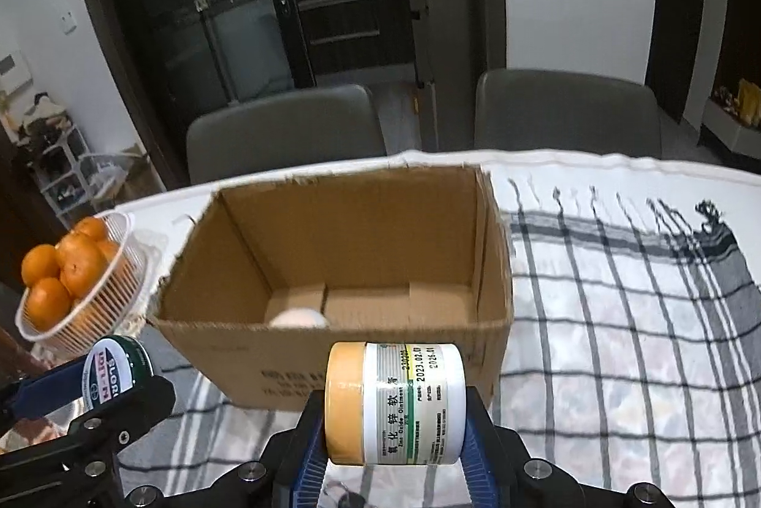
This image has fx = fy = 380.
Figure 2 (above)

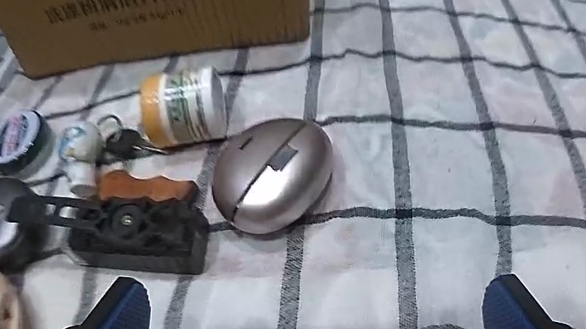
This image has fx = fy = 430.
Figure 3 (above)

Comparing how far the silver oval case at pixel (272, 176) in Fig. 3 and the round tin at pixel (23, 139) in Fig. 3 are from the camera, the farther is the round tin.
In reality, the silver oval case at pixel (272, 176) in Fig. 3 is 5.9 cm wide.
